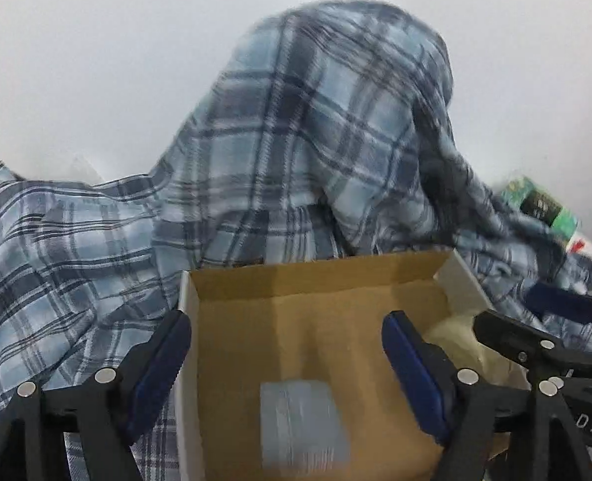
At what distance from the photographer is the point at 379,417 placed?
187mm

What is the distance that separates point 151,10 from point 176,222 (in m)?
0.212

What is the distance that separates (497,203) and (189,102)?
325mm

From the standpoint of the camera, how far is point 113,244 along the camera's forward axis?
0.673 ft

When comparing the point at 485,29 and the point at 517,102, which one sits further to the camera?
the point at 517,102

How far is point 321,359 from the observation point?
0.712 ft

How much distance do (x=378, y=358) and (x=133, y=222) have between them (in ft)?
0.730

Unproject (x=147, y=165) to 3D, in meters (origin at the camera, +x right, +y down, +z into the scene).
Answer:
(-0.169, -0.085, 0.310)

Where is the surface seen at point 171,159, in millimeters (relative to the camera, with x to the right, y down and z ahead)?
(-109, -71, 246)

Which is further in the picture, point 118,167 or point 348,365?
point 118,167

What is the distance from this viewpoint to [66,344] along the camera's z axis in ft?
0.565

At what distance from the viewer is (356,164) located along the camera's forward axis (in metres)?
0.184

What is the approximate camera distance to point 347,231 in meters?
0.218

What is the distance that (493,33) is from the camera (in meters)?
0.265

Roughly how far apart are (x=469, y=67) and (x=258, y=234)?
1.125ft

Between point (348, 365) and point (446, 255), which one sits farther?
point (446, 255)

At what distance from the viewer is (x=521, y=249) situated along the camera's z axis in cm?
26.4

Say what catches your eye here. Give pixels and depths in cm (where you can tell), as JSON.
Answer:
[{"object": "open cardboard box", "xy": [317, 268], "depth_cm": 23.5}, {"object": "cream lidded jar", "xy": [461, 339]}, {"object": "small grey-blue box", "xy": [305, 424], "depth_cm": 16.5}]
